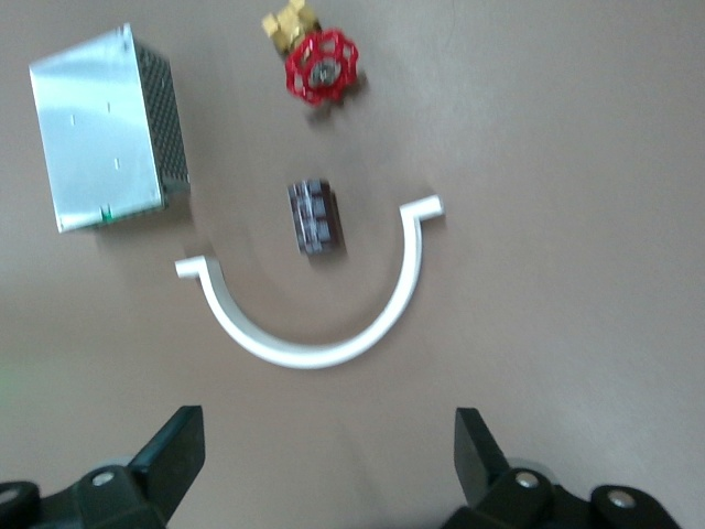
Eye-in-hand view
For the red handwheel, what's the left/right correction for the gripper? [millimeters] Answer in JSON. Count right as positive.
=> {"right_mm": -11}
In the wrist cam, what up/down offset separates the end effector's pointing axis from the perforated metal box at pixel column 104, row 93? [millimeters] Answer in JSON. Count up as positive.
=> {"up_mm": 178}
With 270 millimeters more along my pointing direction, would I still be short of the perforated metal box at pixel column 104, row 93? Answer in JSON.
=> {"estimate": false}
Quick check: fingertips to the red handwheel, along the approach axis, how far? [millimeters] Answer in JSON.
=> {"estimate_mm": 122}
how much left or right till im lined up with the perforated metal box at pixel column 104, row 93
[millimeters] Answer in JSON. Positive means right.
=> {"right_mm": -175}
